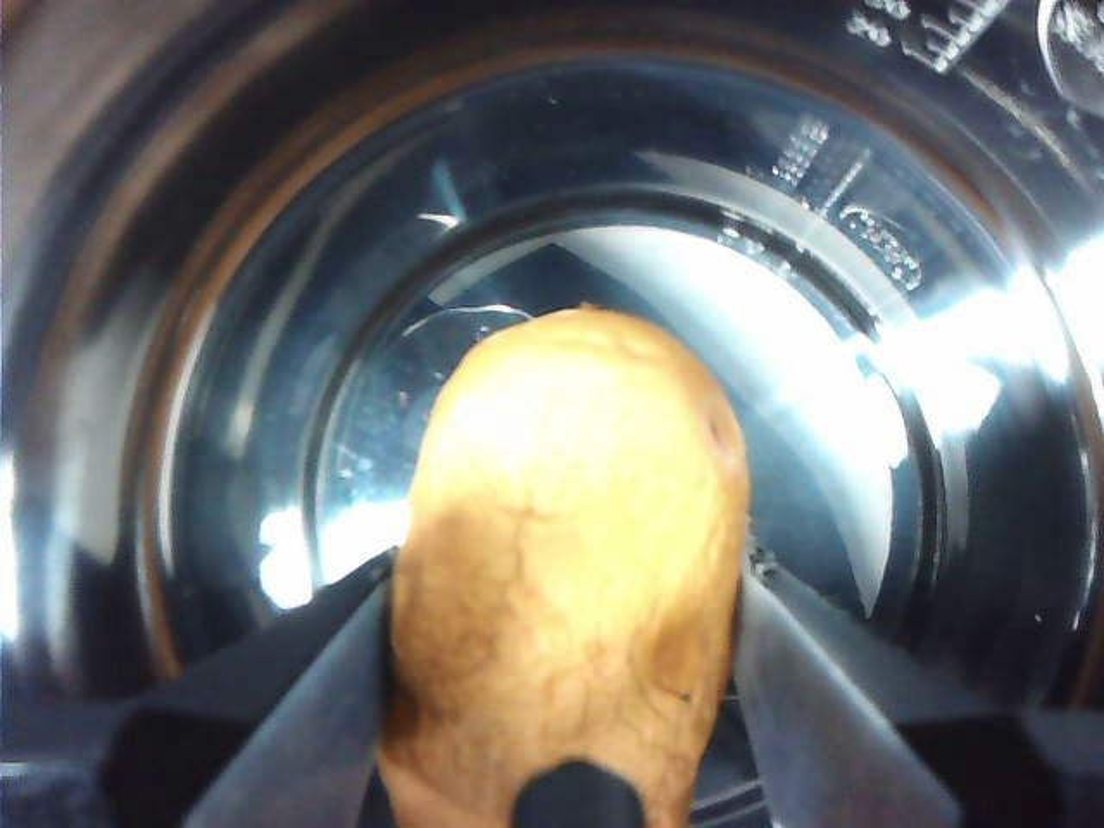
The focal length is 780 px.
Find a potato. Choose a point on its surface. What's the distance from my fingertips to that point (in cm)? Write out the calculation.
Where the fingertips would meet: pixel (565, 561), depth ≈ 13.4 cm
Potato: pixel (570, 564), depth ≈ 10.9 cm
Forward = object depth − fingertip depth = 10.9 − 13.4 = -2.5 cm
Right of the fingertips ≈ 0.1 cm
Down from the fingertips ≈ -0.4 cm
Total distance = √(forward² + right² + down²) = √((-2.5)² + 0.1² + (-0.4)²) = 2.5 cm
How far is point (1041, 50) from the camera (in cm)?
11.3
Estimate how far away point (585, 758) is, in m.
0.105
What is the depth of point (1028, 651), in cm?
14.2
